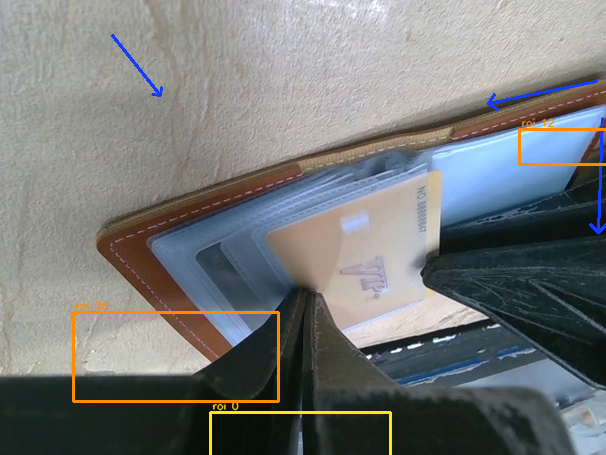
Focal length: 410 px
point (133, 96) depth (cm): 8.6
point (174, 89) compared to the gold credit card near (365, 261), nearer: point (174, 89)
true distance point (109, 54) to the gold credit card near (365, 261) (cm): 9.8
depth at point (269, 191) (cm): 11.3
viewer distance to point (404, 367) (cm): 27.9
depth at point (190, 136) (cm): 9.7
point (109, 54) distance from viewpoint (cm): 7.9
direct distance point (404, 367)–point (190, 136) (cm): 23.8
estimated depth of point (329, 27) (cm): 8.6
